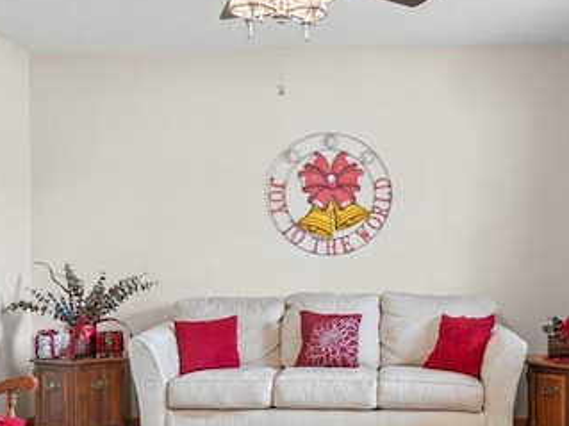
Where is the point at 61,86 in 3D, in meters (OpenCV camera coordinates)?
(-1.56, -0.89, 6.13)

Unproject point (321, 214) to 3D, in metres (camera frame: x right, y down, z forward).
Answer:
(0.26, 0.01, 5.88)

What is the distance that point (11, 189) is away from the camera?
5816 mm

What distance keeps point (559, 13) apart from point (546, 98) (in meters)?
0.93

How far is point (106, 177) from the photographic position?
6071 mm

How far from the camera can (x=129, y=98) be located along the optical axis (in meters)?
6.08

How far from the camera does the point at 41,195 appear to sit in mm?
6096

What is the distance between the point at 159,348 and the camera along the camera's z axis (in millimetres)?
5142

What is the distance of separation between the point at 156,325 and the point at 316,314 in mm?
1219

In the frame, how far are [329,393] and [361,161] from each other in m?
1.71

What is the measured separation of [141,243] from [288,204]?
107 cm

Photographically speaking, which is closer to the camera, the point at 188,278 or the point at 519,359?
the point at 519,359

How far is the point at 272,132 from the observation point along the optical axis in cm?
597

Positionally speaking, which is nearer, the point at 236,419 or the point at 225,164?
the point at 236,419

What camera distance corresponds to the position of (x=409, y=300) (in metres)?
5.57

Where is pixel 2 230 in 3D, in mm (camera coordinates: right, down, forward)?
(-1837, 120, 5659)

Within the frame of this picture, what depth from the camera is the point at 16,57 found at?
5.95 m

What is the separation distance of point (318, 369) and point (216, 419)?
676mm

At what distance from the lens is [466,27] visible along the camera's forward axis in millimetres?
5297

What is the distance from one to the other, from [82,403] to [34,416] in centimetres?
68

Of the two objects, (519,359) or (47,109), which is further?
(47,109)
